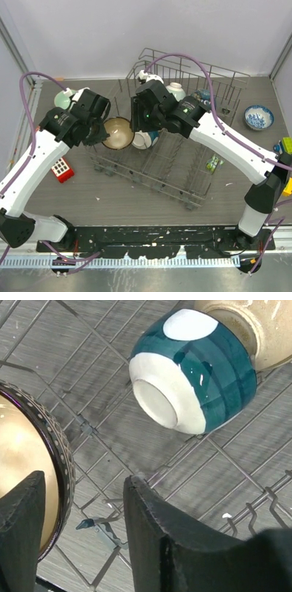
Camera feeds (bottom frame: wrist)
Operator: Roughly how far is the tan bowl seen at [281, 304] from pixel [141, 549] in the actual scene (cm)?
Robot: 22.9
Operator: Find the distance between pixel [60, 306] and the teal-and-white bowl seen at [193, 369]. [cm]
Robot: 24.8
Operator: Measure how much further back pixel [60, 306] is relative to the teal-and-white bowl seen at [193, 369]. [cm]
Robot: 15.4
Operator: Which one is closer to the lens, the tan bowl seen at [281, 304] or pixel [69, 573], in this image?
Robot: tan bowl seen at [281, 304]
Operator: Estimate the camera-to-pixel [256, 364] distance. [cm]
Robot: 27.5
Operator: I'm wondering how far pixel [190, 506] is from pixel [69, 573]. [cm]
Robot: 19.5
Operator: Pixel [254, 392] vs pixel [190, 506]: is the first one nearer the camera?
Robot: Yes.
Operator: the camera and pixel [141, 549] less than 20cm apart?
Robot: Yes.
